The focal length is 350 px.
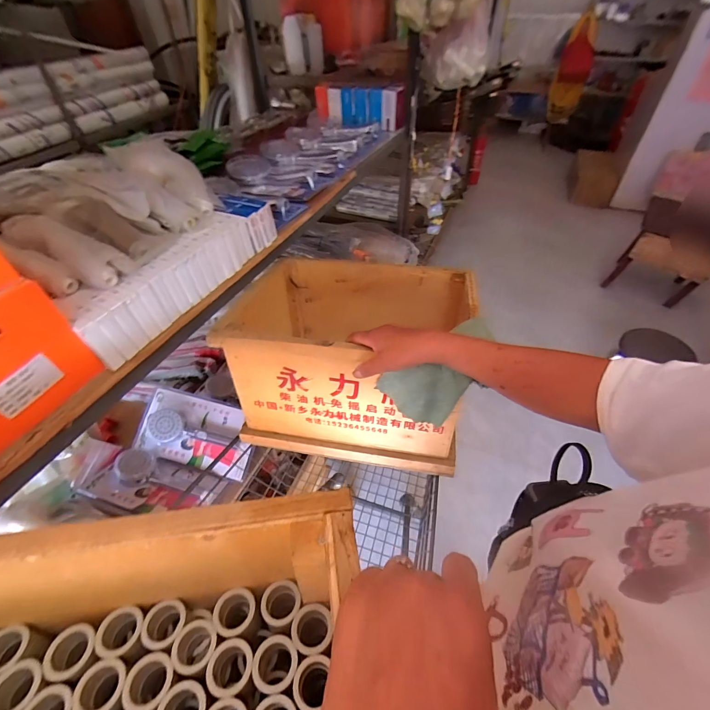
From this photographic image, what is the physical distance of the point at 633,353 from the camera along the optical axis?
1565mm

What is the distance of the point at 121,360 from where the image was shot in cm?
47.2

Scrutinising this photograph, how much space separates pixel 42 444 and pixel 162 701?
317mm

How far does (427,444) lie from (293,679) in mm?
397

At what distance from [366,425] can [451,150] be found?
2.190 metres

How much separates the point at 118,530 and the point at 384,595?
0.578 ft

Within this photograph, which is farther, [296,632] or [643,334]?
[643,334]

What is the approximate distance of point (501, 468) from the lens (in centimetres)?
144.2

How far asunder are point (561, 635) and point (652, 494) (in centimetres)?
11.9

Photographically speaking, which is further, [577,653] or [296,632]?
[296,632]

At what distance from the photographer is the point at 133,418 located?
1033mm

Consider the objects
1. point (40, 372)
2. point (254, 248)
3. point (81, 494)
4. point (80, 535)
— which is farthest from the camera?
point (81, 494)

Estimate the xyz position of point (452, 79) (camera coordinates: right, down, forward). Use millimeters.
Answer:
(314, -880, 1122)

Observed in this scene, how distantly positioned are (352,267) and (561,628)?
63.8 cm

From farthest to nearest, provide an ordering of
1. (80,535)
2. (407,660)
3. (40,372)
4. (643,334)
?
(643,334)
(40,372)
(80,535)
(407,660)

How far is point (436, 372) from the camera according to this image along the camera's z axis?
1.516ft

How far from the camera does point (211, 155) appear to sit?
100.3cm

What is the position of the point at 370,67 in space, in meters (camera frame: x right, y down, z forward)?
(0.063, -1.162, 1.423)

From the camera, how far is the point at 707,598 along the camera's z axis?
160mm

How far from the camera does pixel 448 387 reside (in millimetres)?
466

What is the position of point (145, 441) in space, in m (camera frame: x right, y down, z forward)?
(-0.525, 0.217, 0.879)

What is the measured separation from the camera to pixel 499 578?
0.344m

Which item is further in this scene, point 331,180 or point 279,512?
point 331,180
